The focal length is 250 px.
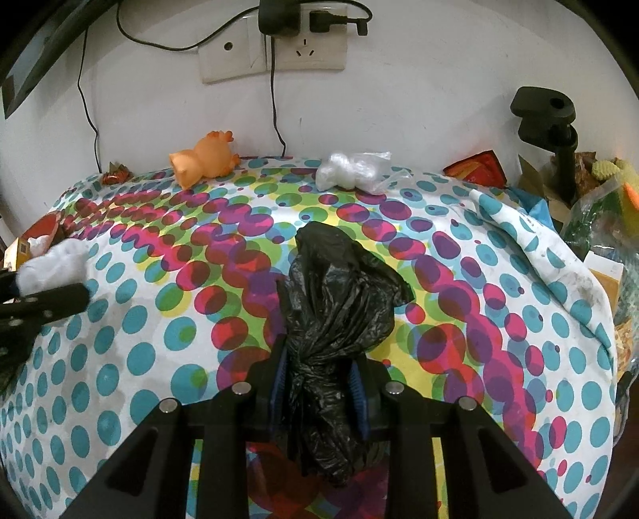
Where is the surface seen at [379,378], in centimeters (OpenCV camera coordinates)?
(2.4, 3.8, 8.3)

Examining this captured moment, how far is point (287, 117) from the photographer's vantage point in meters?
0.24

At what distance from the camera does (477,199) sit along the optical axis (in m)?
0.19

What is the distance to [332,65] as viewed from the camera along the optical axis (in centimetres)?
18.7

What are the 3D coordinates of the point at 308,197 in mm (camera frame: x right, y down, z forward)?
(-6, -73, 223)

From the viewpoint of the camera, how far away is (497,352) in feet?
0.38

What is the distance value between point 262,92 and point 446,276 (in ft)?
0.89

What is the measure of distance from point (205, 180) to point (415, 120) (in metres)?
0.26

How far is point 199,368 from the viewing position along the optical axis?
0.394ft

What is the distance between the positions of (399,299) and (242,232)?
14.0 centimetres

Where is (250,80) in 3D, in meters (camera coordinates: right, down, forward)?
(-0.075, -0.224, 0.208)

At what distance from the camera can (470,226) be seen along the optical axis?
0.638 feet

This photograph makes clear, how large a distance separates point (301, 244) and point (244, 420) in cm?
9.6

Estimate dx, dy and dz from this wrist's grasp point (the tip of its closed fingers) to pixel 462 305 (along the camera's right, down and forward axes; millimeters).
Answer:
(96, -16, 12)

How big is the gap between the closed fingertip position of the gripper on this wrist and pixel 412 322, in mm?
57

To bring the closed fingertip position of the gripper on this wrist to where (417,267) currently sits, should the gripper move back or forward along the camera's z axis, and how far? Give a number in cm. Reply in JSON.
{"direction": "forward", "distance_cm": 3.3}

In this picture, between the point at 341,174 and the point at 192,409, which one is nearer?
the point at 192,409

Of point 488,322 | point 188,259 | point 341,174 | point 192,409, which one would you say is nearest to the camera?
point 192,409

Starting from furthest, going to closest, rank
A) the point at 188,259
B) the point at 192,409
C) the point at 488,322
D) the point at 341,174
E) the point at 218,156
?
the point at 218,156 > the point at 341,174 > the point at 188,259 > the point at 488,322 > the point at 192,409

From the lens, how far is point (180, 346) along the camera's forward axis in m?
0.13

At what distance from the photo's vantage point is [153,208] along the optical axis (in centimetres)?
23.1

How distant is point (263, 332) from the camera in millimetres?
136

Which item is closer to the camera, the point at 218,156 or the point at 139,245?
the point at 139,245

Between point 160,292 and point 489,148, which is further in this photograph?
point 489,148

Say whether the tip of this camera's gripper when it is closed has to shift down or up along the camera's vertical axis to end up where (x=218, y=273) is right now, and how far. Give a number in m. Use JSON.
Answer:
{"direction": "up", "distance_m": 0.038}

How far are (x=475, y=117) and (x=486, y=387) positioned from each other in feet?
0.92

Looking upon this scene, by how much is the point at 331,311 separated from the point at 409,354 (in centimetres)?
5.9
